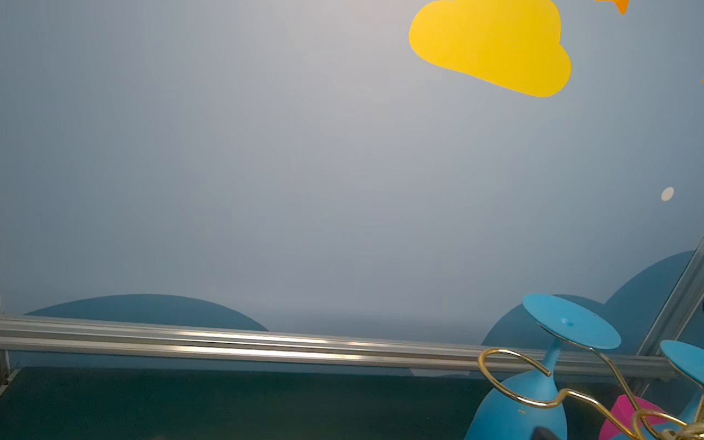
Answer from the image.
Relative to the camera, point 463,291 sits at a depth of 641 millimeters.
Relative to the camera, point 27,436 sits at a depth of 403 millimeters.
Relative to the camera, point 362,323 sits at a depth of 611 millimeters.
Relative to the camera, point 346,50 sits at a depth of 459 millimeters.
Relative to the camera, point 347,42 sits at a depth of 457 millimeters.
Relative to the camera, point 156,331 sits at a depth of 492 millimeters.
